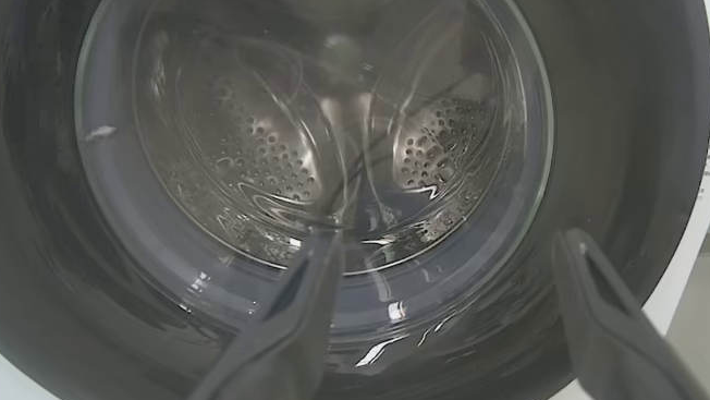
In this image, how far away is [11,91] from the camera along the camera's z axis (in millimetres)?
331

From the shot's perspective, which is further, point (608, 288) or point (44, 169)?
point (44, 169)

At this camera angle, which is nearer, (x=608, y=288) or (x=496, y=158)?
(x=608, y=288)

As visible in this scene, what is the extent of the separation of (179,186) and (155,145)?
3.6 cm

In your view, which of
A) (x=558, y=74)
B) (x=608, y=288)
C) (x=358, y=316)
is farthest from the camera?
(x=358, y=316)

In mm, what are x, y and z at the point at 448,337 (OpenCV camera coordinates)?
(74, 109, 414)

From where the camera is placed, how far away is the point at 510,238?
1.330 feet

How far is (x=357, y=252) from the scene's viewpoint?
449 millimetres

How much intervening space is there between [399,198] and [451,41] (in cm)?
13.2

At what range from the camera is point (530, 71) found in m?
0.34

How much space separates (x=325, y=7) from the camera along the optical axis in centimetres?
36.1

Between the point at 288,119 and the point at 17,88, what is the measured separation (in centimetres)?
16.3

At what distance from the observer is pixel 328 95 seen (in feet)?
1.31

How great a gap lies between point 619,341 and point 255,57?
359 mm

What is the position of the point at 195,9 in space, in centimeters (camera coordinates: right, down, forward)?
(-10.2, -12.4, 36.5)

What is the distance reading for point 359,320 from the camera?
1.454 ft

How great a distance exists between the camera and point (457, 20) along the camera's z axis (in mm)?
347

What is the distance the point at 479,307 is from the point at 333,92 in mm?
201

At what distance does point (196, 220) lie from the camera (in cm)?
43.7

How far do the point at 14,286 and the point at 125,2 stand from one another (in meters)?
0.19

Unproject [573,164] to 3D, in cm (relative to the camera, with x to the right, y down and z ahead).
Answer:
(15.0, -2.4, 34.6)

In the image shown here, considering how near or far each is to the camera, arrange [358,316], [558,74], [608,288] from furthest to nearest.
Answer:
[358,316] → [558,74] → [608,288]

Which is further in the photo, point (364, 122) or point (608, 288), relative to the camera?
point (364, 122)
